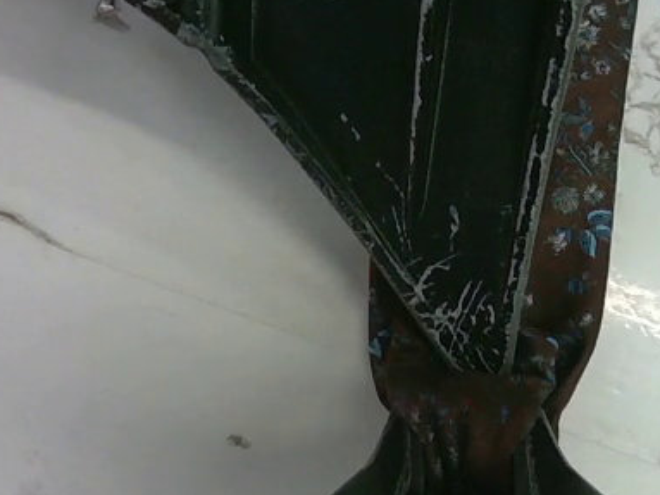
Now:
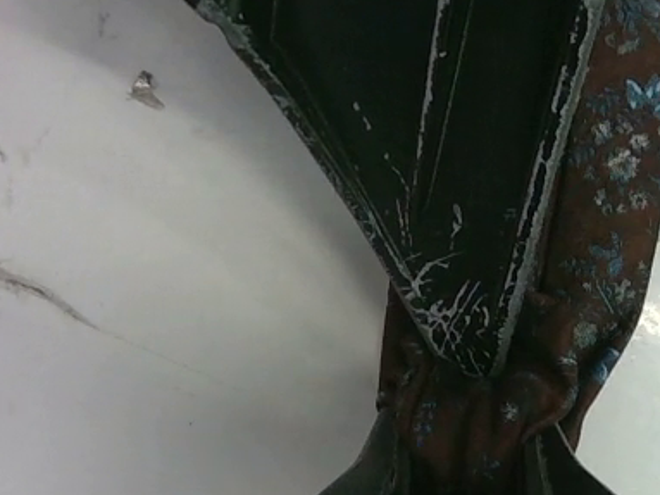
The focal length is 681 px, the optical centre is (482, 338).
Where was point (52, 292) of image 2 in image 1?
[24, 218]
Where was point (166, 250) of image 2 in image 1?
[139, 172]
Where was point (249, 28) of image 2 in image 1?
moved
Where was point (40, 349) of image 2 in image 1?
[14, 276]
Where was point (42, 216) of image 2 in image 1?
[9, 142]
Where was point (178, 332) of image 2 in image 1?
[155, 252]
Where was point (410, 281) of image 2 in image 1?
moved
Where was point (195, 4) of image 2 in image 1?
moved
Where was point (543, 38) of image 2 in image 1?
moved
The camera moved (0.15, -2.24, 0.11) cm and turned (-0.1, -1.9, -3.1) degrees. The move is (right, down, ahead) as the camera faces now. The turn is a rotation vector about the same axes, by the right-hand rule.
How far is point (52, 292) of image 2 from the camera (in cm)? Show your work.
Match in image 1: (24, 218)
Lens distortion: too large to triangulate
Depth by eye ≈ 15.4 cm
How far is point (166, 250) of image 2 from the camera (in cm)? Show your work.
Match in image 1: (139, 172)
Lens distortion: small
Corrected for the turn = (139, 172) rotated by (0.1, 1.9, 3.1) degrees = (176, 156)
Disparity in y = 156 - 250 = -94 px
Pixels from centre = 156 - 338 = -182 px
Depth = (focal length × move down - pixels from centre × move ahead) / disparity = (681 × (-2.24) - (-182) × 0.11) / (-94) = (-1525.44 - (-20.02)) / (-94) = -1505.42 / (-94) = 16.0 cm
